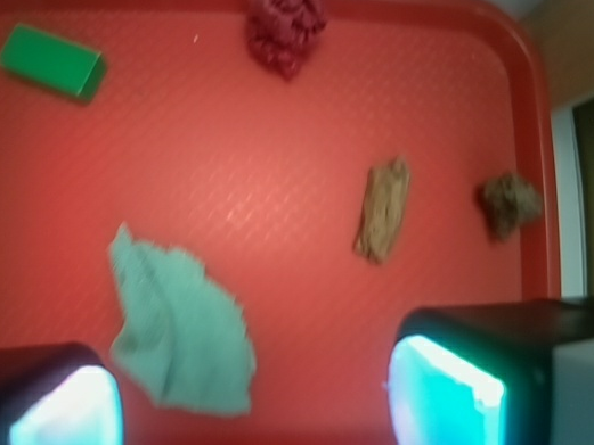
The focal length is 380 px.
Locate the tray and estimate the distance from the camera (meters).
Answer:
(254, 181), 0.232 meters

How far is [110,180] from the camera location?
0.217m

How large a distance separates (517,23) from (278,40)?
0.171 metres

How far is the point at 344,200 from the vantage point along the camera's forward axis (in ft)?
0.788

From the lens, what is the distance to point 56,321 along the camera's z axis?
202 millimetres

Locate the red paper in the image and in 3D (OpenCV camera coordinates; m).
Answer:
(285, 26), at (-0.006, -0.109, 0.209)

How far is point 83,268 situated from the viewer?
20.9 centimetres

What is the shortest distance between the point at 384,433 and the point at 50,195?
25.0 centimetres

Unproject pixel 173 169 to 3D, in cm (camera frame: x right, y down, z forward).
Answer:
(-7.5, -3.3, 22.4)

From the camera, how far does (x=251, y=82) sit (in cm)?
23.9

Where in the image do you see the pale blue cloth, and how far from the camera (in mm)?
(181,326), 203 mm

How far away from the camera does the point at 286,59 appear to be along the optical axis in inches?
9.11

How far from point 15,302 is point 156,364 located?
97 millimetres

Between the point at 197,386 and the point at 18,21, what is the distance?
0.258 meters

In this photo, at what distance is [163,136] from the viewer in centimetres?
22.6

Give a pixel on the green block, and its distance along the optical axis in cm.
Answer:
[51, 63], 21.0 cm

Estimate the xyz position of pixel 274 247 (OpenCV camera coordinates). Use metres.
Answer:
(-0.014, 0.015, 0.229)

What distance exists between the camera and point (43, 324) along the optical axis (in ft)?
0.659
